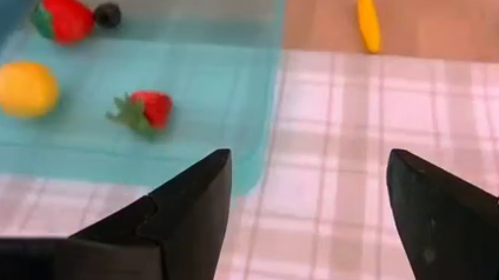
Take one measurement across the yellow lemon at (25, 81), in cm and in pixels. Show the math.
Real size ≈ 4.2 cm
Edge pixels: (25, 61), (25, 117)
Size in pixels = 117 - 61 = 56 px
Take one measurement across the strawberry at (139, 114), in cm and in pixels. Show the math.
Real size ≈ 3.0 cm
Edge pixels: (132, 129), (151, 90)
Size in pixels = sqrt((151 - 132)^2 + (129 - 90)^2) = 43 px
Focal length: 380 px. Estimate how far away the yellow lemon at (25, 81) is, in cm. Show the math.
Distance = focal length * real size / size in pixels = 380 * 4.2 / 56 = 28.5 cm
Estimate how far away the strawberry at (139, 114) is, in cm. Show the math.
Distance = focal length * real size / size in pixels = 380 * 3.0 / 43 = 26.5 cm
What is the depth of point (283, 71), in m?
0.32
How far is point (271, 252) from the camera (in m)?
0.23
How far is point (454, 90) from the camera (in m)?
0.30
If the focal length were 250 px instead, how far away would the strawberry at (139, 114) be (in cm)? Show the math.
Distance = focal length * real size / size in pixels = 250 * 3.0 / 43 = 17.4 cm
